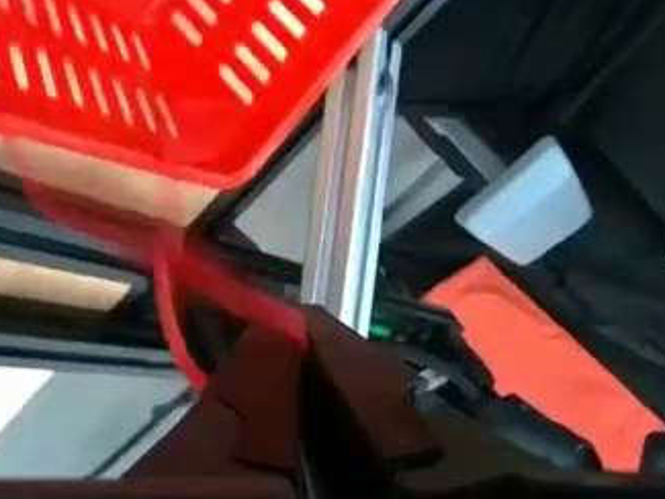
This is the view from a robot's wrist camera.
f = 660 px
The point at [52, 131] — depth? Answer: 12.8 cm
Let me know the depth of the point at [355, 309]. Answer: 23.6 cm
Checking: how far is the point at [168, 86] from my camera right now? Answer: 17.1 cm
